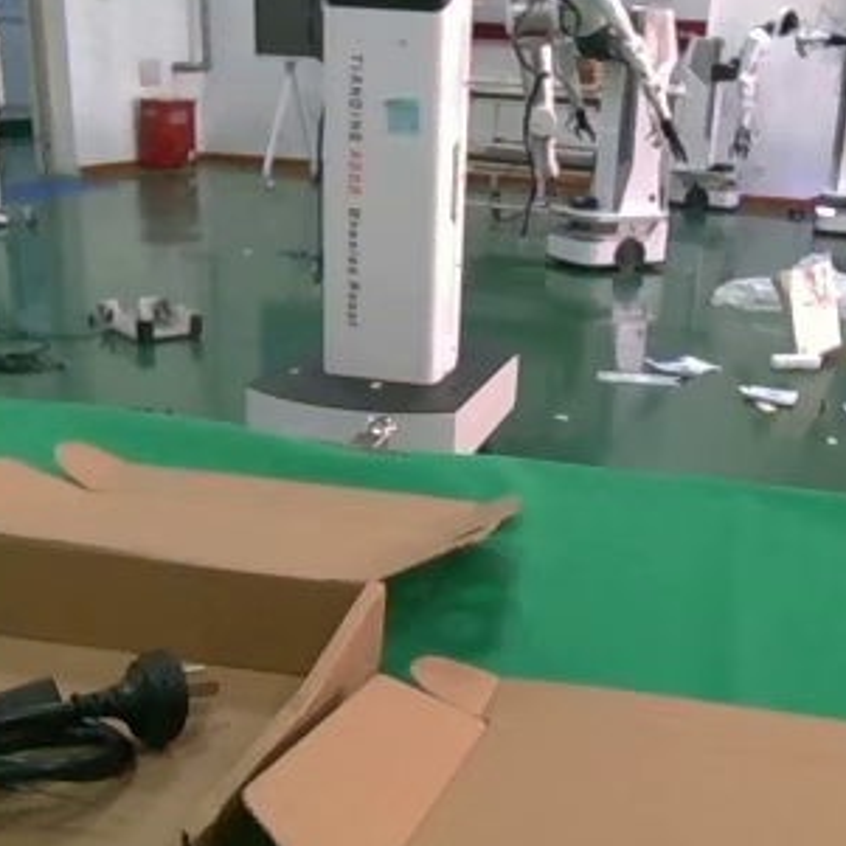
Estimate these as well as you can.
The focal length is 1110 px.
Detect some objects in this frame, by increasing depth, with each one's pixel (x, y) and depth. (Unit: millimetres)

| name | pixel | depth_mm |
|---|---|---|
| white humanoid robot | [729, 94] | 6175 |
| red box | [167, 127] | 7148 |

